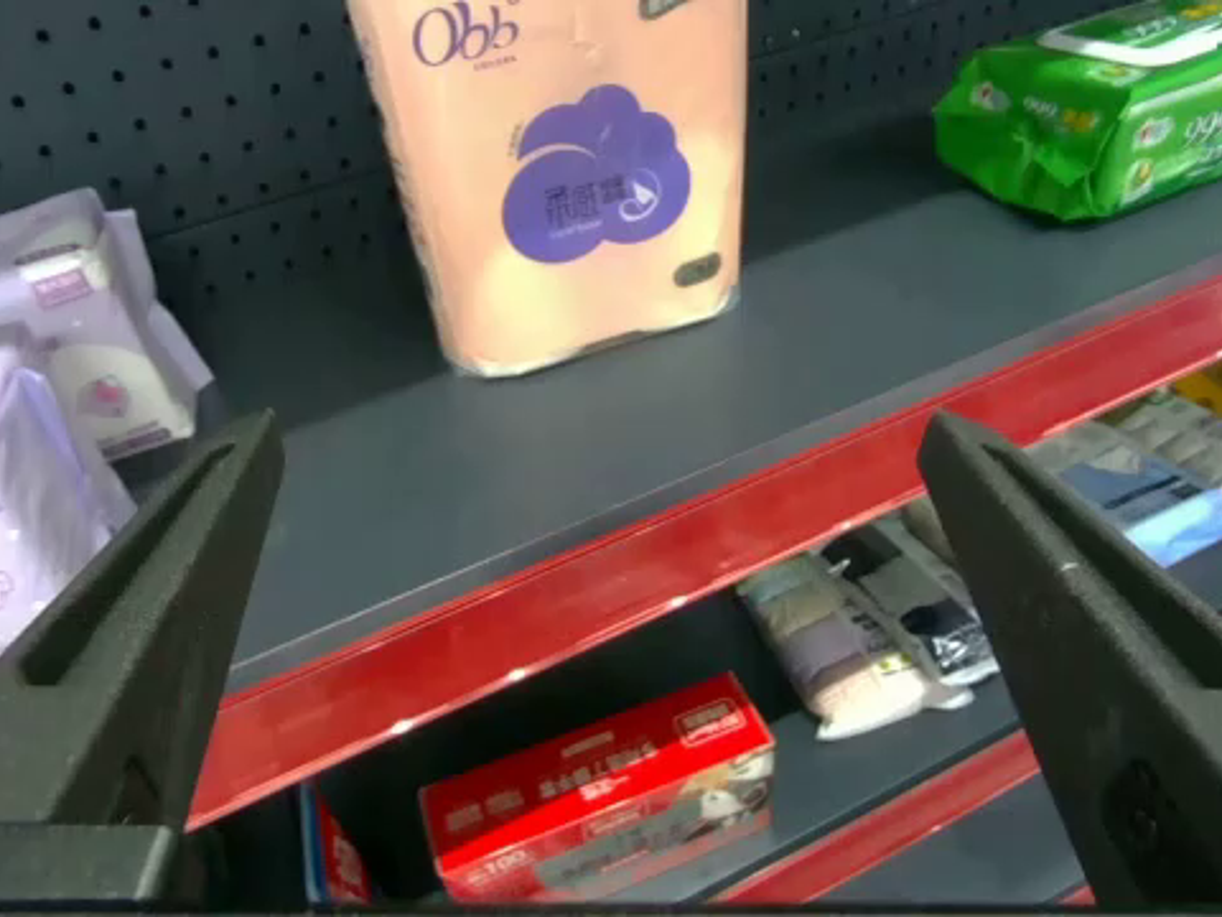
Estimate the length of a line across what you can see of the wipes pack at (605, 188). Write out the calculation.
Actual size ≈ 15.7 cm
Opposite edges: (400, 188), (739, 188)
Size in pixels = 739 − 400 = 339 px
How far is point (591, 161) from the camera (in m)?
0.358
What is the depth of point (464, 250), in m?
0.370
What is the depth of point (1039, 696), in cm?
9.8
